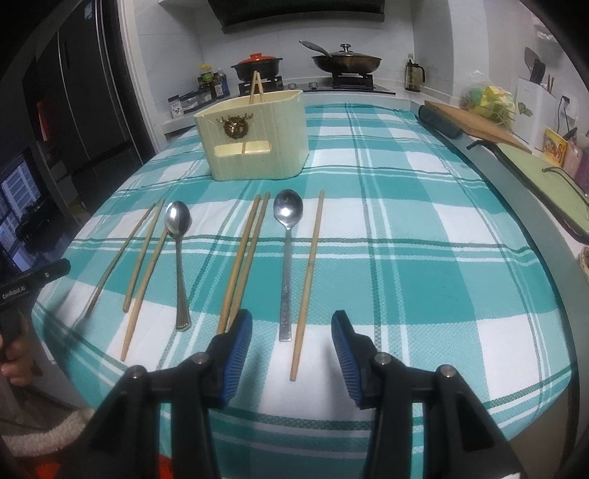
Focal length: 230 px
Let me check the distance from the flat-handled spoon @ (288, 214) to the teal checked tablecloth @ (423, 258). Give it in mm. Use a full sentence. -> The Euclidean distance from the flat-handled spoon @ (288, 214) to the teal checked tablecloth @ (423, 258) measures 157 millimetres.
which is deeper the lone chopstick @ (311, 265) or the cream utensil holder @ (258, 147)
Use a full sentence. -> In terms of distance to the camera, between the lone chopstick @ (311, 265) and the cream utensil holder @ (258, 147) the larger belongs to the cream utensil holder.
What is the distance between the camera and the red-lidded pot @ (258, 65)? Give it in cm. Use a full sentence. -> The camera sees the red-lidded pot @ (258, 65) at a depth of 74.5 centimetres.
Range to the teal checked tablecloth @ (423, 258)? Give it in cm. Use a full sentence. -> Looking through the camera, the teal checked tablecloth @ (423, 258) is about 20.1 centimetres away.
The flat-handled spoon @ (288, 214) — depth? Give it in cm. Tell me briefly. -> The depth of the flat-handled spoon @ (288, 214) is 25.7 centimetres.
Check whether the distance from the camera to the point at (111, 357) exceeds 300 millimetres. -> No.
